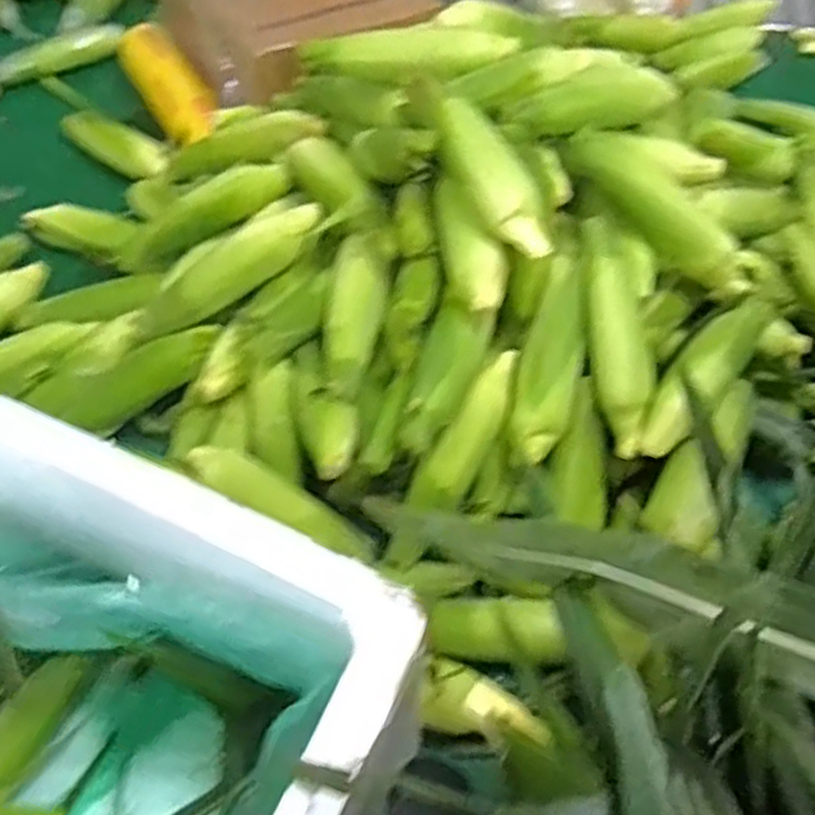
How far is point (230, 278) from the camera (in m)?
0.91
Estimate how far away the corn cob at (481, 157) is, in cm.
80.8
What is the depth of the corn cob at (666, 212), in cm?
87.8
